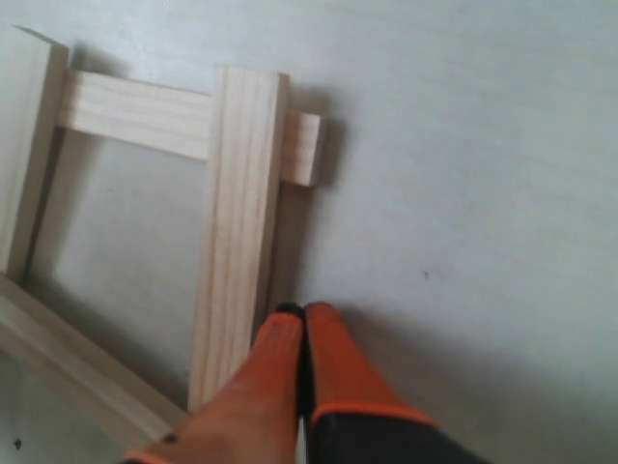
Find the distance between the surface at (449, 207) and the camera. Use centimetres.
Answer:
Looks like 11.1 centimetres.
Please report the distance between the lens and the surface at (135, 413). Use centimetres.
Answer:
Its depth is about 13.5 centimetres.
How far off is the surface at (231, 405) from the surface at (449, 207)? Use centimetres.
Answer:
approx 6.6 centimetres
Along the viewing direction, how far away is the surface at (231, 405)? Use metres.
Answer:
It's about 0.073 metres away.
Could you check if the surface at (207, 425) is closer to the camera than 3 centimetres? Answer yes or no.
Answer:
No.
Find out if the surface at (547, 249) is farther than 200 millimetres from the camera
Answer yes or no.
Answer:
No.
